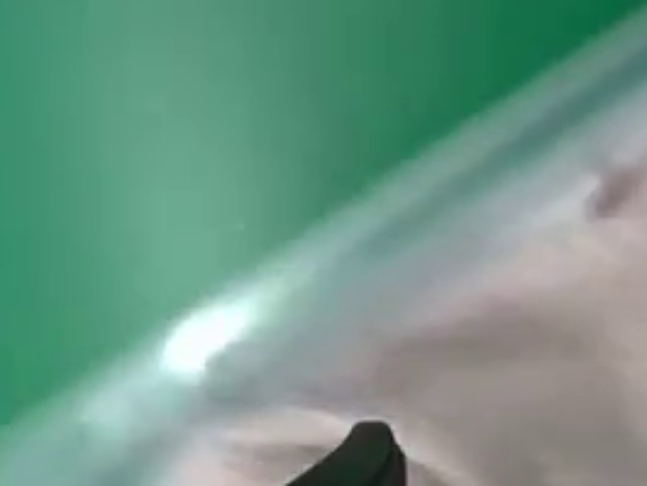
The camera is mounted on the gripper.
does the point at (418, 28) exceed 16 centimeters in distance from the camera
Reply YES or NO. YES.
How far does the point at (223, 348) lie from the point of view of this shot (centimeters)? 34.1
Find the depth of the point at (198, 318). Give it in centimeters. 34.3
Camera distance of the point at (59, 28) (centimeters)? 35.4
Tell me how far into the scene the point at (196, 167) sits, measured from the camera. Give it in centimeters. 34.4
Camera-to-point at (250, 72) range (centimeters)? 34.1
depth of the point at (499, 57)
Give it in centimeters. 32.5
